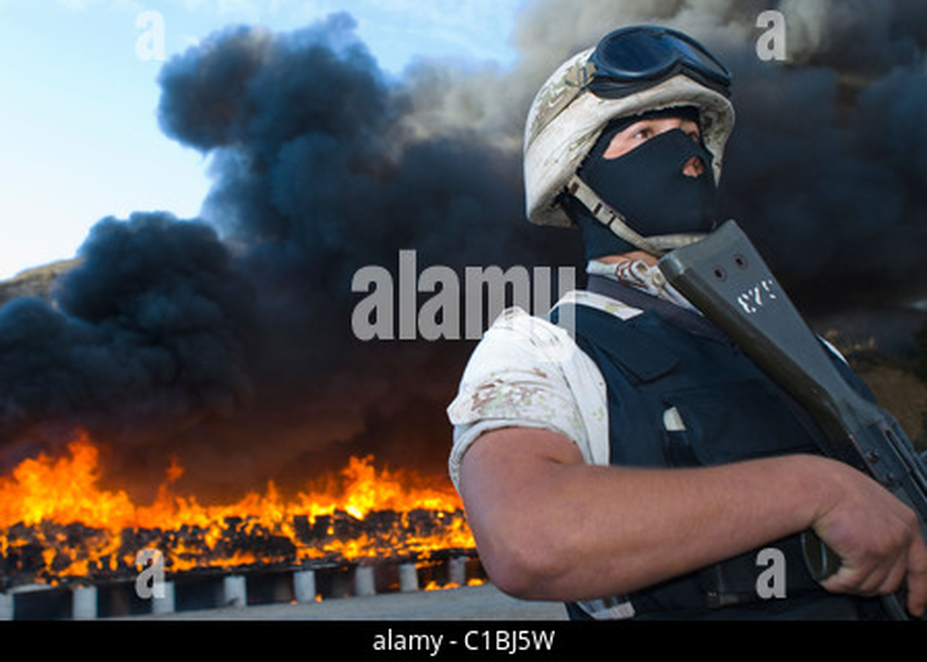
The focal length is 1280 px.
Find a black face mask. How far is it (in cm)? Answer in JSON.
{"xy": [650, 191], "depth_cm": 142.8}
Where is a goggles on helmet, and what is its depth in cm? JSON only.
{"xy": [650, 63], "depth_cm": 145.0}
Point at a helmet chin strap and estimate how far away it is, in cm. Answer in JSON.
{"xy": [621, 222], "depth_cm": 144.1}
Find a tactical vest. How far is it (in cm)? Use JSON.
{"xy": [702, 431], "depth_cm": 123.4}
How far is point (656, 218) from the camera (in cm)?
142.7
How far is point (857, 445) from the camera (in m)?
1.234
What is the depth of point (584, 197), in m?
1.469
